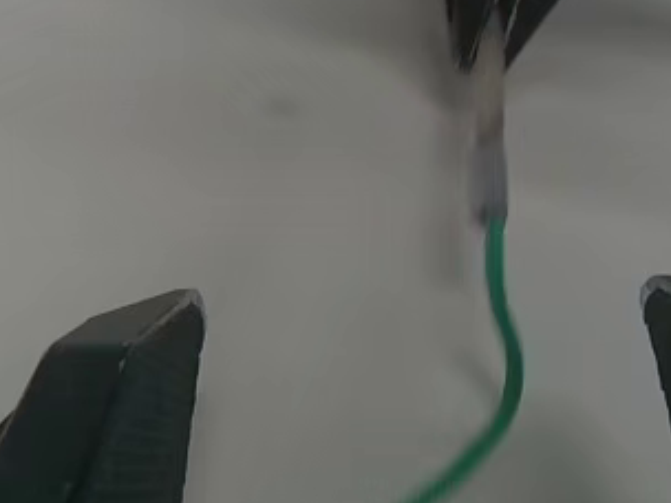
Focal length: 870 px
Input: Let me know the depth of the surface at (398, 354). Answer in mm.
Output: 130mm
Input: How far into the scene is the surface at (389, 210), counting from the camera? Answer in mm.
Output: 147mm
Input: Using depth, how far is the surface at (389, 210) from the surface at (460, 173)? Answer in mm.
Output: 15mm
Input: camera to the surface at (460, 173) distance pls
Answer in mm.
Output: 152mm
Input: Is the surface at (345, 23) further away from the camera than the surface at (140, 400)? Yes or no?
Output: Yes
